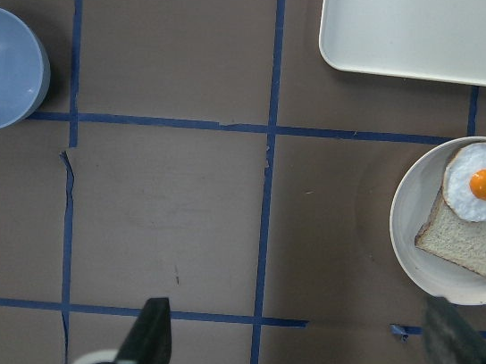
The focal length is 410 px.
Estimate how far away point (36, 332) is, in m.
0.521
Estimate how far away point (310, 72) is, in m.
0.498
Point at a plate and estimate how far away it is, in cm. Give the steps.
Location: (439, 277)
Edges: (466, 137), (466, 304)
Span in the image = 304 - 137 = 167 px
True span ≈ 19.8 cm
Depth = focal length × true span / span in the image = 410 × 19.8 / 167 = 48.6 cm
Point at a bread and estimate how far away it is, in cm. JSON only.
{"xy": [479, 246], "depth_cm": 48.9}
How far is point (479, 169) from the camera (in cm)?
47.4
